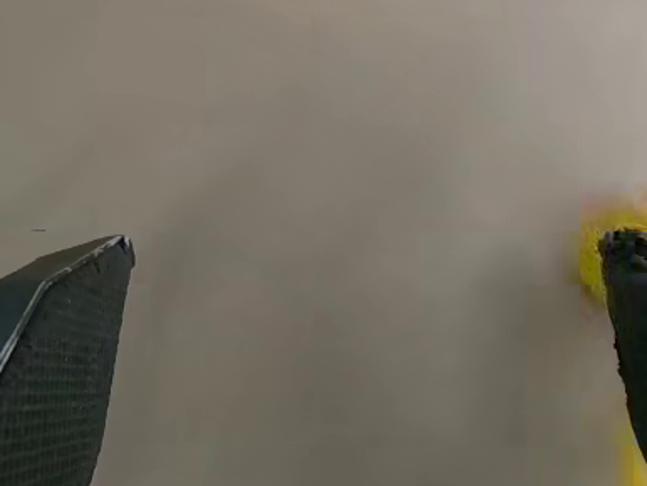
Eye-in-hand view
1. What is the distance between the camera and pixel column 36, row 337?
Roughly 68 mm
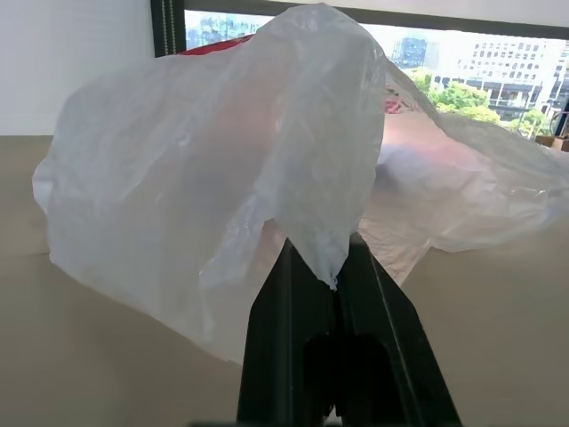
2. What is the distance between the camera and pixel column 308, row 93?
Roughly 92 mm
